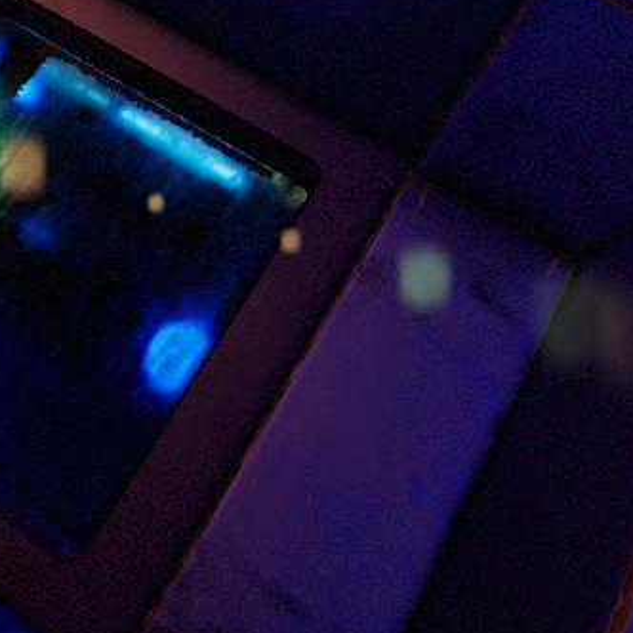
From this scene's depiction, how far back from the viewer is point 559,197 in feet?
4.51

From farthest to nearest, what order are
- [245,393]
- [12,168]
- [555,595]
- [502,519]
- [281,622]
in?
[12,168]
[245,393]
[281,622]
[502,519]
[555,595]

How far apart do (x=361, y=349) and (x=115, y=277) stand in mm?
714

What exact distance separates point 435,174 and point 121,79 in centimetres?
97

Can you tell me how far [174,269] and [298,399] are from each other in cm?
55

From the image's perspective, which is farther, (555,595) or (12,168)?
(12,168)

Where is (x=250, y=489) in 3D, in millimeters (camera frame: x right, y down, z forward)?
(-148, 345, 1325)

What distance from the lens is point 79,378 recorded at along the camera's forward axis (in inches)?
62.4

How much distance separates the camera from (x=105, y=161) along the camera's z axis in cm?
169

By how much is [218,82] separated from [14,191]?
68 centimetres

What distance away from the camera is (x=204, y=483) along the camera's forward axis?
1.43 metres

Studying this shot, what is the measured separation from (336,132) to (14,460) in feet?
3.93

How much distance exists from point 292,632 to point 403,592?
0.75 ft

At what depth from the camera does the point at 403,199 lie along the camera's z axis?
58.2 inches

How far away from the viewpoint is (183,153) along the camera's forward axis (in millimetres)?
1725

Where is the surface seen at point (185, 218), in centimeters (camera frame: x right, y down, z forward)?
(-38, -29, 170)

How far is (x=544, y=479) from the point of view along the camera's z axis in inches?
45.1

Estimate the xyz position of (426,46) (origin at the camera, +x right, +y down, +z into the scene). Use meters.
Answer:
(0.24, -0.60, 1.33)

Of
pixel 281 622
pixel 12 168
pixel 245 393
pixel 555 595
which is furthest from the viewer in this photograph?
pixel 12 168

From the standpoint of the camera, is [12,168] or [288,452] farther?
[12,168]

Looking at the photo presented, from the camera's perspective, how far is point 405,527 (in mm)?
1361

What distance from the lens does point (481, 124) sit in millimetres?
1300

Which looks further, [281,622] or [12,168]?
[12,168]
